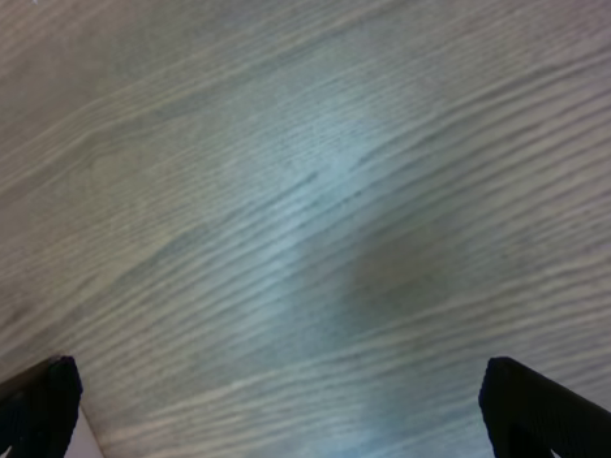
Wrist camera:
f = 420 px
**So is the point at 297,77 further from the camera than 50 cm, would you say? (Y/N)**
N

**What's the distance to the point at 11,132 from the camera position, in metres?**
0.329

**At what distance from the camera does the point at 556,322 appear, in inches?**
11.4

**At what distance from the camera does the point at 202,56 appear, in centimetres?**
30.9

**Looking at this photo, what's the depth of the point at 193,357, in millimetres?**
320

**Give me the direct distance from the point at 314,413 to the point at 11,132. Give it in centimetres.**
33.0

